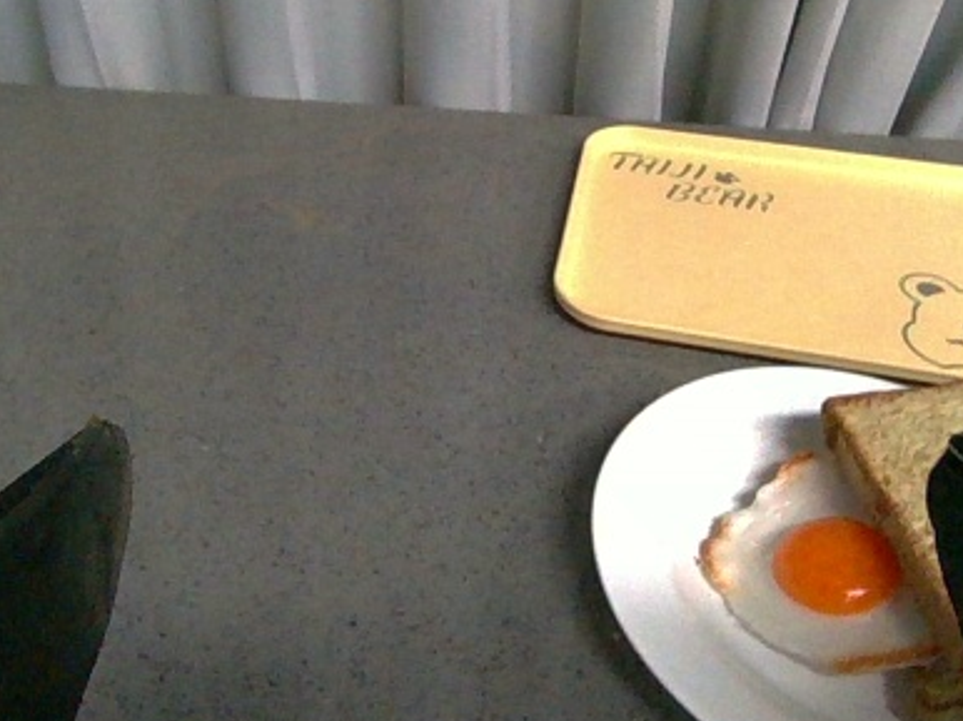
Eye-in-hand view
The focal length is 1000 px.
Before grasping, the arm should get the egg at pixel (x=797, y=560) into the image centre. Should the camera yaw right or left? right
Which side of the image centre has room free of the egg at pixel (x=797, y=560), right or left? left
